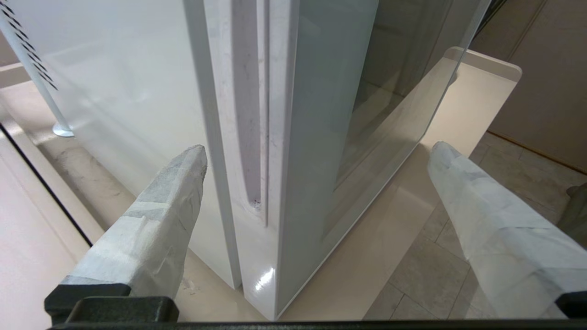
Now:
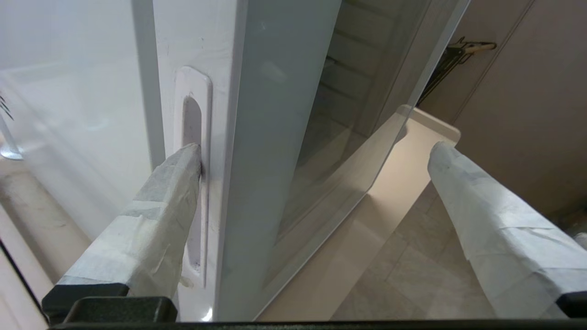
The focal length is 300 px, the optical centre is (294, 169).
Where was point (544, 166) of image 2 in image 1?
out of view
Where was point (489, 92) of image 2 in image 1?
[548, 27]
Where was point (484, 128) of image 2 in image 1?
[540, 70]
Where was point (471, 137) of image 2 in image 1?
[525, 82]
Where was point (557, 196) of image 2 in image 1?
out of view
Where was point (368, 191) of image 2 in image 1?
[421, 140]
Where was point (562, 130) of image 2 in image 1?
out of view
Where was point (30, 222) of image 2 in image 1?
[88, 192]
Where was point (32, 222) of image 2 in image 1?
[90, 191]
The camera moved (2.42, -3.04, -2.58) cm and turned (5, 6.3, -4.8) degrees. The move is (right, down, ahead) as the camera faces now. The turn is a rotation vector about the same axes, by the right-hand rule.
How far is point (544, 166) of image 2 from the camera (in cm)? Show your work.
Match in image 1: out of view, so can't triangulate
Depth by eye ≈ 158.7 cm
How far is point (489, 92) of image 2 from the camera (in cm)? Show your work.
Match in image 1: (548, 27)
Lens distortion: small
Without the rotation = (548, 27) rotated by (-5, -6.3, 4.8) degrees = (498, 85)
Parallax in x = 498 - 489 = 9 px, too small to triangulate
Depth by eye ≈ 159.2 cm
